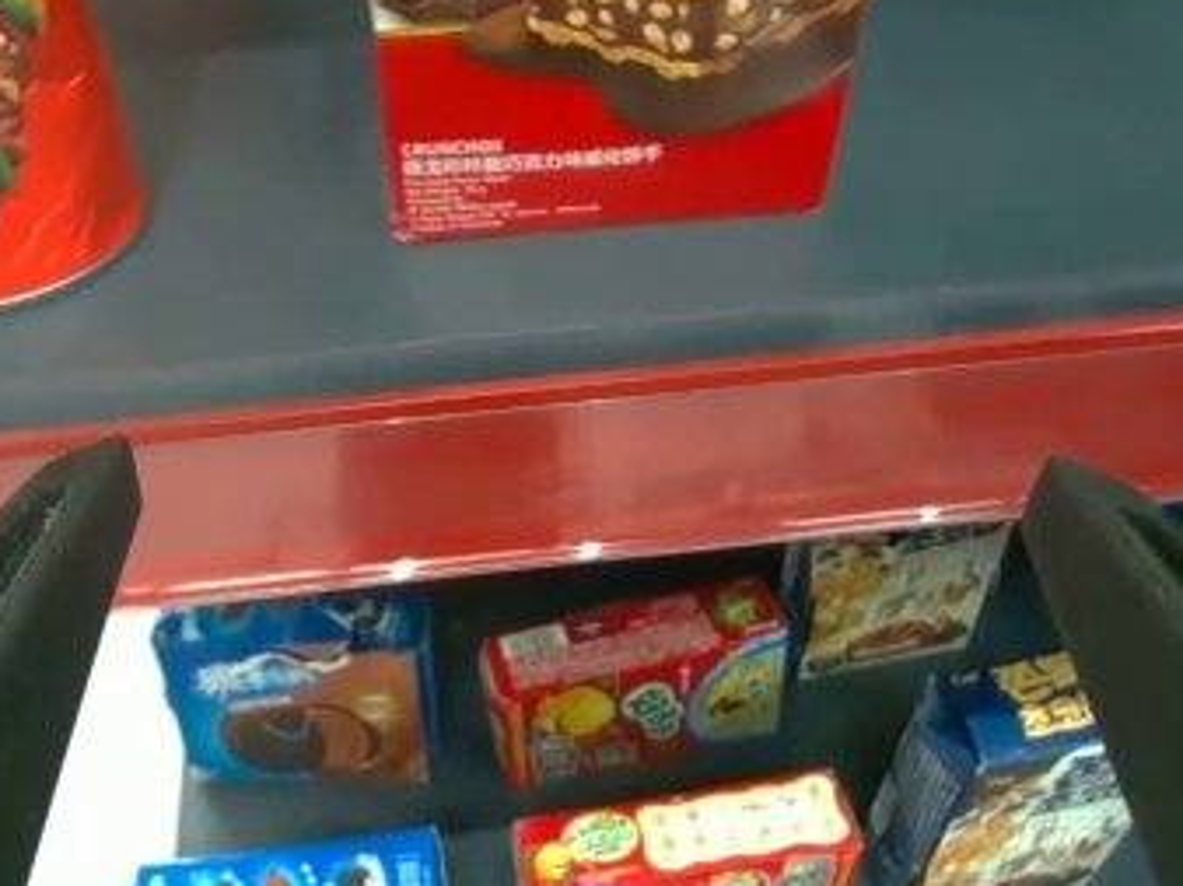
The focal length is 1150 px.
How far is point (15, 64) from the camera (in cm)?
22.1
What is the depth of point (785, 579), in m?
0.586
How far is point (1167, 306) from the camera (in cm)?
23.9
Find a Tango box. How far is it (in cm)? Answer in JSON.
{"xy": [610, 43], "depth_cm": 22.4}
